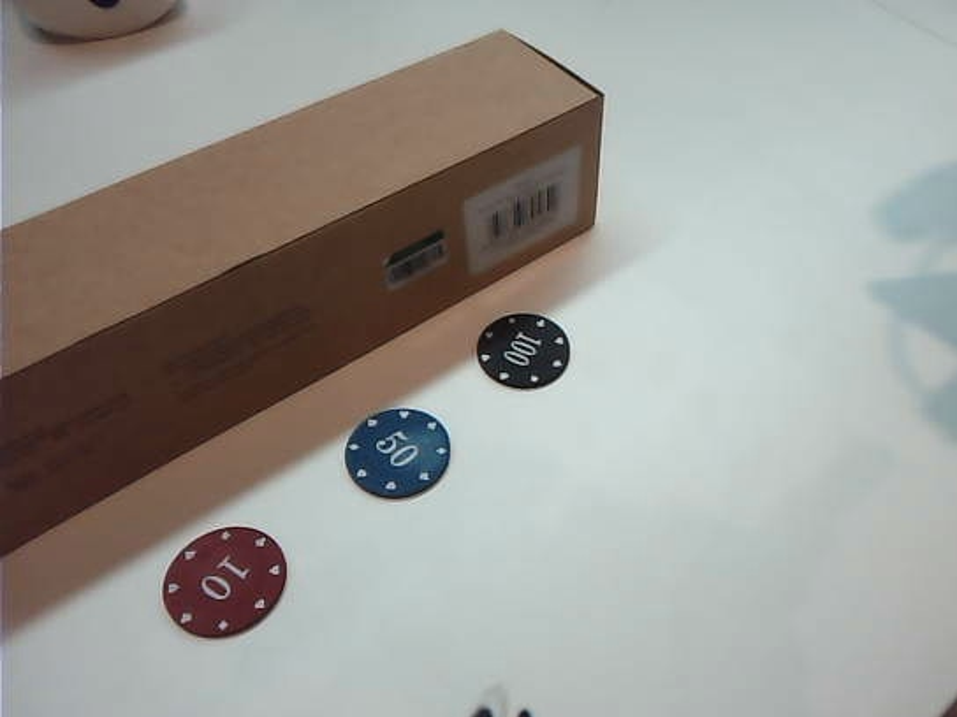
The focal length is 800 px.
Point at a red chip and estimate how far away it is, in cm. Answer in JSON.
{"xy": [224, 582], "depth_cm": 26.6}
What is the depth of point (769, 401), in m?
0.324
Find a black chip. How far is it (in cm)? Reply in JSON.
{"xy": [526, 348], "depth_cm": 33.2}
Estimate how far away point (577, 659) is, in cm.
25.9
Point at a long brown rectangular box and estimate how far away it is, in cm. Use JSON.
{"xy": [266, 246], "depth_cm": 26.5}
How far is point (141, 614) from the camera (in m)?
0.260
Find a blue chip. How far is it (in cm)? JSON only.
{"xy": [400, 450], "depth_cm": 29.9}
